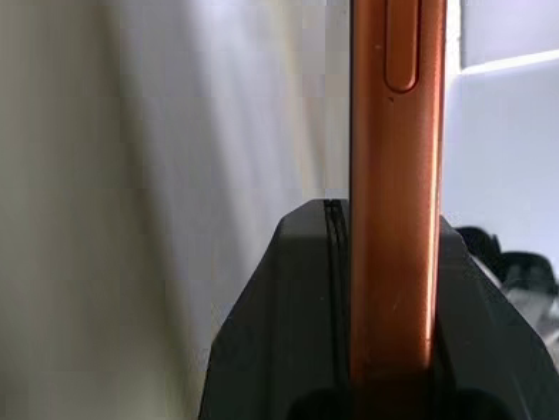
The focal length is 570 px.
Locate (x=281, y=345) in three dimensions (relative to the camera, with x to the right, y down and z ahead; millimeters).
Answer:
(0, 15, 63)

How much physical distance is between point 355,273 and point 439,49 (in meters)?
0.025

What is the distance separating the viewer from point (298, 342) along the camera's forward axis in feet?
0.206

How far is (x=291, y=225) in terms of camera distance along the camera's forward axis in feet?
0.263

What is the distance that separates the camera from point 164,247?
16.8cm

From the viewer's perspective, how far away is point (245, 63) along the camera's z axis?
0.795 ft

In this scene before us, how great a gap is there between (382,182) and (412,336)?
0.017 meters

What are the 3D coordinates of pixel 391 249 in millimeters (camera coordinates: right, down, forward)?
(12, 4, 59)

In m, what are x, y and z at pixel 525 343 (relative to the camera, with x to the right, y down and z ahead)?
(0.028, 0.015, 0.063)

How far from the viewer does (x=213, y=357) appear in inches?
2.46

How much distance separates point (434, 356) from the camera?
6.1 cm

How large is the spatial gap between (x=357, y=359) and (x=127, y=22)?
0.134 metres

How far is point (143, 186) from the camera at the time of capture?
0.161 m

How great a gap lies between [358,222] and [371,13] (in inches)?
0.86

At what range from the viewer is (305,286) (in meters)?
0.070

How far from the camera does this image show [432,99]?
0.189 ft

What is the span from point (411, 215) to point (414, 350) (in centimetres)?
1.4
